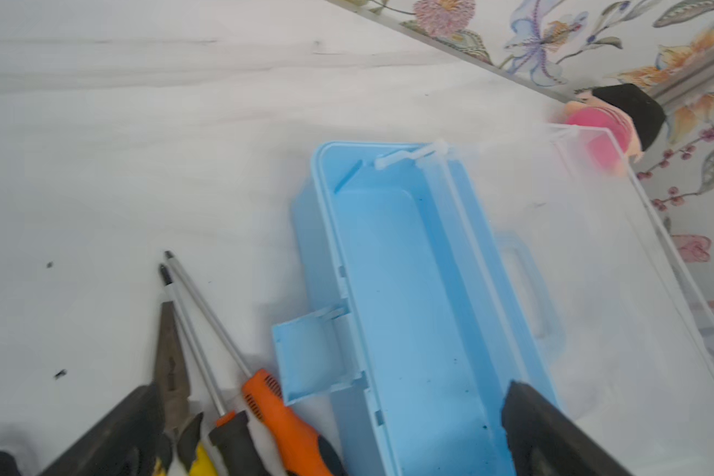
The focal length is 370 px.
the orange screwdriver at x=312, y=463 fingertip range (inches):
6.5
